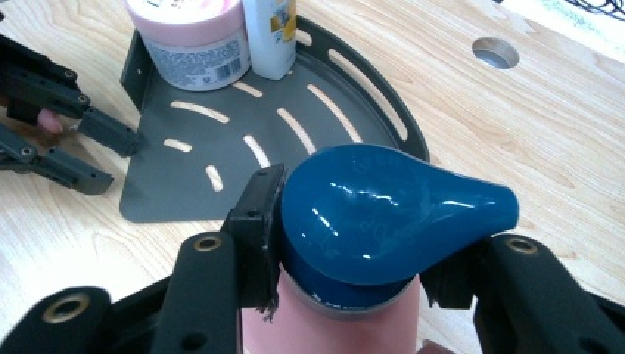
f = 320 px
### Measure the width of the glossy blue teardrop-shaped cap from the image. Use millimetres. No need to be exact. Leave out the unit.
30

### What is the longest dimension of the glossy blue teardrop-shaped cap? Use millimetres. No need to be exact. Leave out the unit.
53

